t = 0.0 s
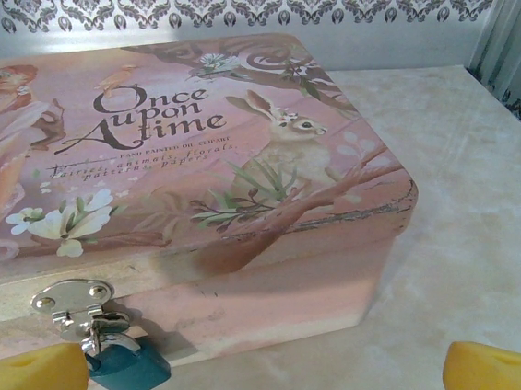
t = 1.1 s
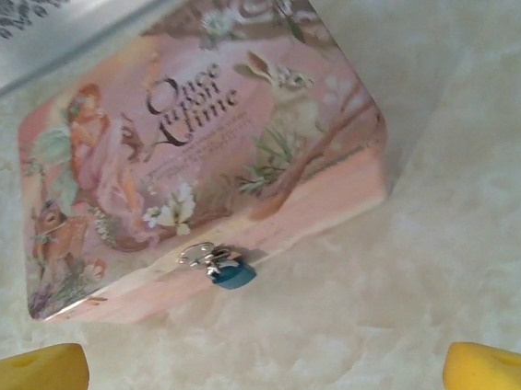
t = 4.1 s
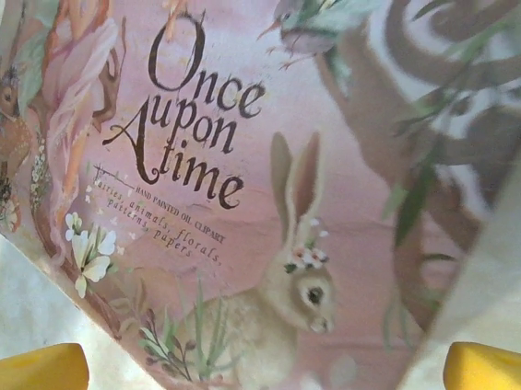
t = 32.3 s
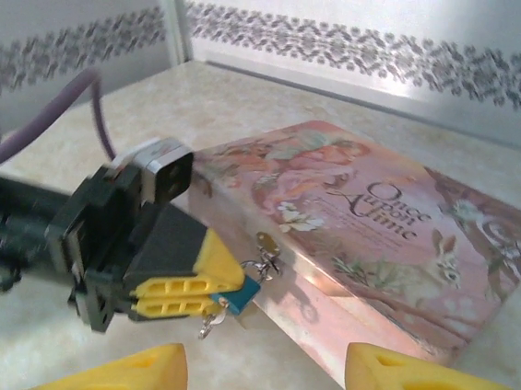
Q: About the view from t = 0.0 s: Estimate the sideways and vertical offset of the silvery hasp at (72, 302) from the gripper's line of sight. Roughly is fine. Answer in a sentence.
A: For a straight-on approach to the silvery hasp at (72, 302), shift the end effector 0.06 metres left and 0.00 metres up.
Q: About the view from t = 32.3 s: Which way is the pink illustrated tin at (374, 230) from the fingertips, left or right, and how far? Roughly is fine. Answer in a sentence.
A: Measured sideways from the fingers, the position of the pink illustrated tin at (374, 230) is 0.07 metres right.
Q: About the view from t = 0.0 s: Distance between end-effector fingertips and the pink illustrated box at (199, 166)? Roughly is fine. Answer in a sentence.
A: The pink illustrated box at (199, 166) sits 0.08 metres from the gripper's fingertips.
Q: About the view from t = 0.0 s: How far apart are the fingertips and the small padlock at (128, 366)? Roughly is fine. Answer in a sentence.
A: The distance from the fingertips to the small padlock at (128, 366) is 0.07 metres.
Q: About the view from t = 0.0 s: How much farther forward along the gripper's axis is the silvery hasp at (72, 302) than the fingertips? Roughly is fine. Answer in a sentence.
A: The axial distance from the jaws to the silvery hasp at (72, 302) is 0.02 metres.
